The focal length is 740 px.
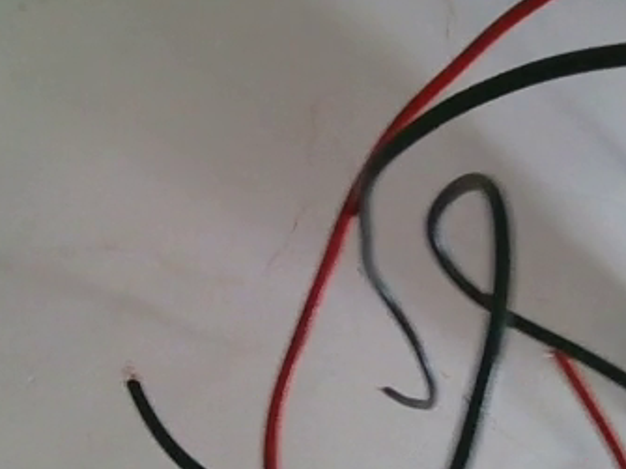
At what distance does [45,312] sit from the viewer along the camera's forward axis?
22.8cm

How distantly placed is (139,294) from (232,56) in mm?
118

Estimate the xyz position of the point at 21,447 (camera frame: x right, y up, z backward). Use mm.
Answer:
(-85, -62, -210)

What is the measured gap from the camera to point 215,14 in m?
0.316

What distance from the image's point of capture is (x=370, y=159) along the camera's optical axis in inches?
12.94

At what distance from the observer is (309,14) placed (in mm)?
349

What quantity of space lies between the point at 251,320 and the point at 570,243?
0.207 metres

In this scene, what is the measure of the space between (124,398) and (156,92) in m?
0.119

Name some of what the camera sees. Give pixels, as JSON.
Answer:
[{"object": "thin curly black cable", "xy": [490, 361]}]

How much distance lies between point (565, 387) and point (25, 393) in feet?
0.815

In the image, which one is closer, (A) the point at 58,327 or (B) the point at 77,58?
(A) the point at 58,327

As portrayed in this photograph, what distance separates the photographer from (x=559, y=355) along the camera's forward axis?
0.358 m

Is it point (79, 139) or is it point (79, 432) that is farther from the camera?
point (79, 139)

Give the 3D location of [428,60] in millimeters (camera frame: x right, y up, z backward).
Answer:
(60, 90, -386)

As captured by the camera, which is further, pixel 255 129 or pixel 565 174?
pixel 565 174

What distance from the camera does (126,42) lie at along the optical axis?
284 mm

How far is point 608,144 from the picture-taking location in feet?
1.498

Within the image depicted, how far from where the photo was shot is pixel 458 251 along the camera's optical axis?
34.6cm
